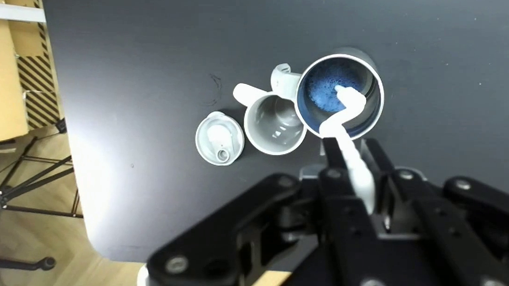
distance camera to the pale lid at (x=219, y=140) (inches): 23.4
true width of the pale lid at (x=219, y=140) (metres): 0.088
